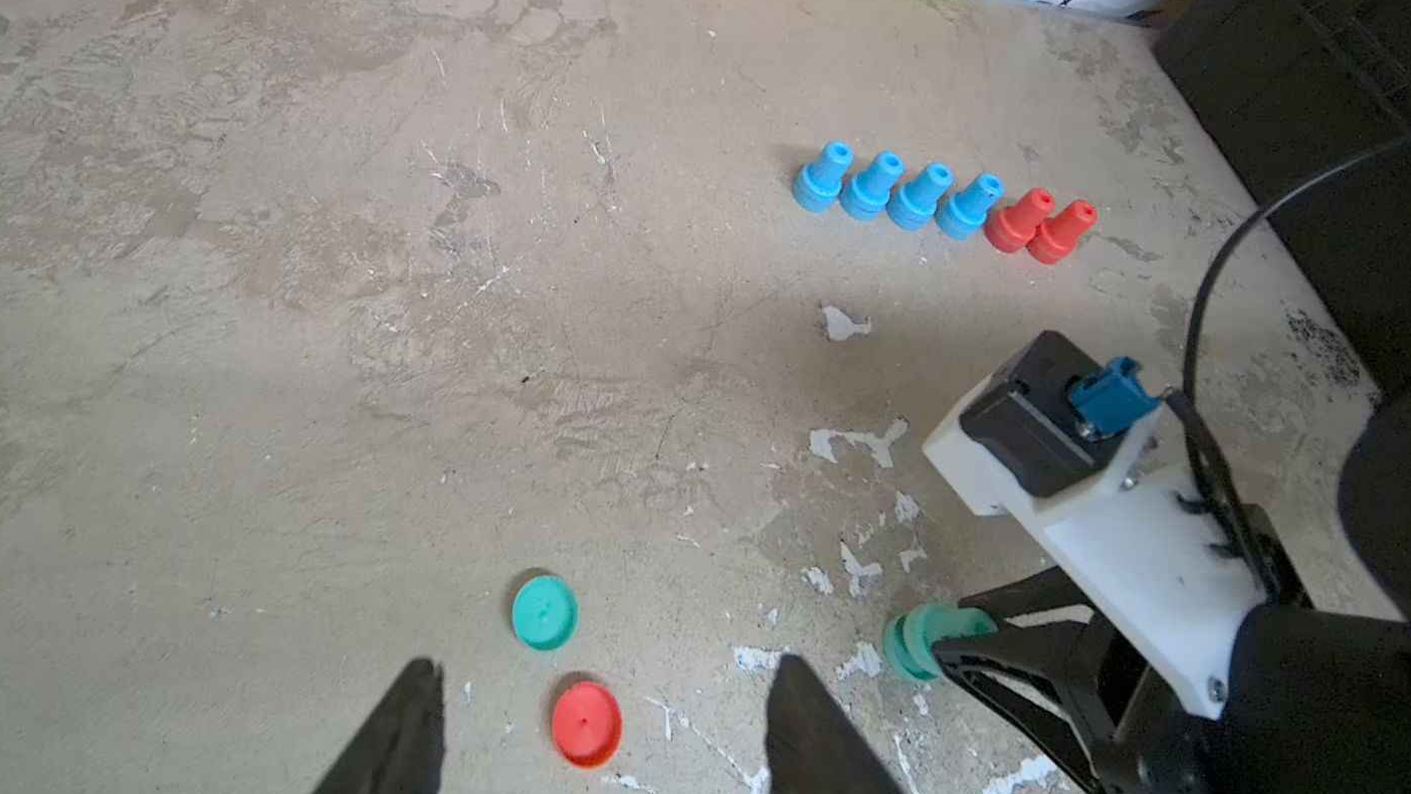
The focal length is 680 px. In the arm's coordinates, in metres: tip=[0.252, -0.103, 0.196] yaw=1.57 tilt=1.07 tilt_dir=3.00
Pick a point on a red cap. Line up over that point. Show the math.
Red cap: at (584, 724)
Spot straight below the gripper: (489, 755)
Gap right in the picture ~ 0.034 m
Gap up in the picture ~ 0.010 m
Picture right, in the arm's axes = (cos(yaw), sin(yaw)) = (cos(1.57), sin(1.57)) = (0.001, 1.000)
Picture up, in the arm's axes = (-sin(yaw), cos(yaw)) = (-1.000, 0.001)
Move = gap right * picture right + gap up * picture up = 0.034 * (0.001, 1.000) + 0.010 * (-1.000, 0.001) = (-0.010, 0.034) m
New position = tip + move = (0.252, -0.103) + (-0.010, 0.034) = (0.242, -0.069) m
Distance to move = sqrt((-0.010)**2 + 0.034**2) = 0.035 m
Already lined up (within 0.02 m)? 0.035 >= 0.02, so no
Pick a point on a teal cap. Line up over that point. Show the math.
Teal cap: at (544, 610)
Spot straight below the gripper: (489, 755)
Gap right in the picture ~ 0.017 m
Gap up in the picture ~ 0.047 m
Picture right, in the arm's axes = (cos(yaw), sin(yaw)) = (cos(1.57), sin(1.57)) = (0.001, 1.000)
Picture up, in the arm's axes = (-sin(yaw), cos(yaw)) = (-1.000, 0.001)
Move = gap right * picture right + gap up * picture up = 0.017 * (0.001, 1.000) + 0.047 * (-1.000, 0.001) = (-0.047, 0.017) m
New position = tip + move = (0.252, -0.103) + (-0.047, 0.017) = (0.205, -0.086) m
Distance to move = sqrt((-0.047)**2 + 0.017**2) = 0.050 m
Already lined up (within 0.02 m)? 0.050 >= 0.02, so no
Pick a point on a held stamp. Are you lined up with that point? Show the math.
Held stamp: at (915, 643)
Spot straight below the gripper: (489, 755)
Gap right in the picture ~ 0.171 m
Gap up in the picture ~ 0.038 m
Picture right, in the arm's axes = (cos(yaw), sin(yaw)) = (cos(1.57), sin(1.57)) = (0.001, 1.000)
Picture up, in the arm's axes = (-sin(yaw), cos(yaw)) = (-1.000, 0.001)
Move = gap right * picture right + gap up * picture up = 0.171 * (0.001, 1.000) + 0.038 * (-1.000, 0.001) = (-0.038, 0.171) m
New position = tip + move = (0.252, -0.103) + (-0.038, 0.171) = (0.214, 0.068) m
Distance to move = sqrt((-0.038)**2 + 0.171**2) = 0.175 m
Lined up (within 0.02 m)? 0.175 >= 0.02, so no
